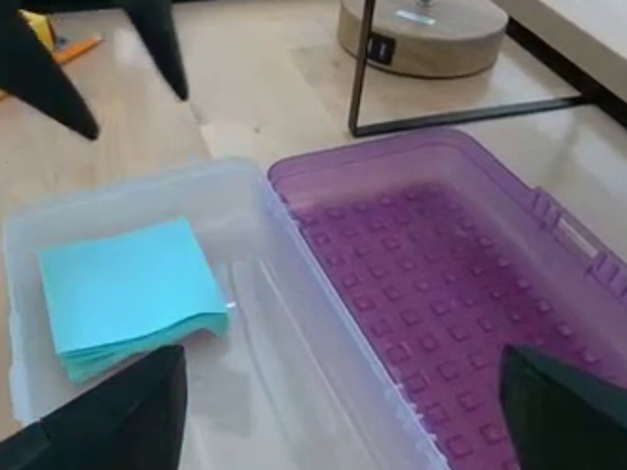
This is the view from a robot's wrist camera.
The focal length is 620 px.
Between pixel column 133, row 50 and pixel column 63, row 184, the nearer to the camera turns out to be pixel column 63, row 184.
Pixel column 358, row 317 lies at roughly 30.3 cm from the camera.
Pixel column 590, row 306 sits 30.9 cm from the camera.
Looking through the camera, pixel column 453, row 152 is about 37.4 cm away.
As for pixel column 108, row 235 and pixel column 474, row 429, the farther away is pixel column 108, row 235.
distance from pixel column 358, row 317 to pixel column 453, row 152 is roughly 13.0 cm
